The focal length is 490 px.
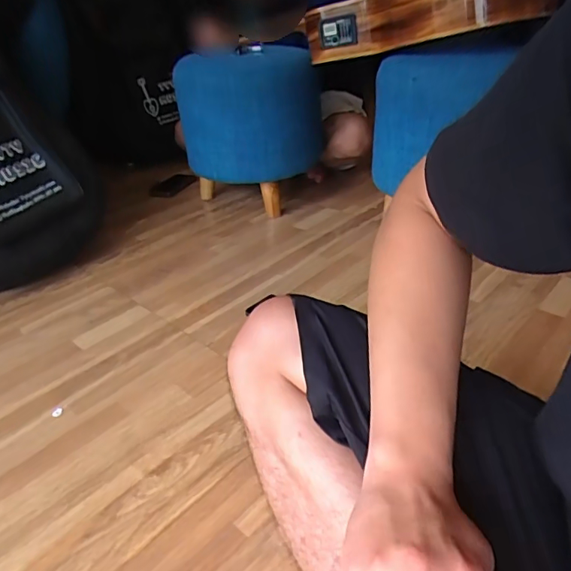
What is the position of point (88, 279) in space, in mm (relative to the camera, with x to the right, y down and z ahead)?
(-424, -12, 1051)

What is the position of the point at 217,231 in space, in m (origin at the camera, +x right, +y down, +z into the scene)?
(-0.171, -0.137, 1.233)

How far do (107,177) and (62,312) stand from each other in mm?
594

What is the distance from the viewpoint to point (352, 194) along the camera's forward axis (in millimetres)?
1381

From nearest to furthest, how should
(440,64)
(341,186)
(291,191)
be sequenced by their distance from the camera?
(440,64) → (291,191) → (341,186)

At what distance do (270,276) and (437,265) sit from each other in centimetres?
65.2

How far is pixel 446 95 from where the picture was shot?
0.911m

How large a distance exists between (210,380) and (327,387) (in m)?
0.403

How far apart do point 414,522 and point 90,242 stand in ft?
3.282

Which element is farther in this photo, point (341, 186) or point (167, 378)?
point (341, 186)

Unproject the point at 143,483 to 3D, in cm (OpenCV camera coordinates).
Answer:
(-18.0, 25.1, 62.0)

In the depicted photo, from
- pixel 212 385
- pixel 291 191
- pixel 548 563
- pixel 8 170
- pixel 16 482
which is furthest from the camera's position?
pixel 291 191

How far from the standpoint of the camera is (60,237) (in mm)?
1054

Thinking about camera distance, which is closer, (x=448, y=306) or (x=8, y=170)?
(x=448, y=306)

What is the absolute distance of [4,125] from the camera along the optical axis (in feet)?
3.286

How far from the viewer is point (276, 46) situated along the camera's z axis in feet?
4.045

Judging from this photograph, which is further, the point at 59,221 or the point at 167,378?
the point at 59,221

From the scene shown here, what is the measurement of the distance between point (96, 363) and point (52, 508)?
269 millimetres

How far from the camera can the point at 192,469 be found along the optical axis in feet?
2.085

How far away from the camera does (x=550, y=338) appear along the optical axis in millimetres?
811

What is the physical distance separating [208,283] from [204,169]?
34.4 cm

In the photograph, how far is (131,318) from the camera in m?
0.927

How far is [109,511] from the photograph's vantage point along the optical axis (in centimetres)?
58.8
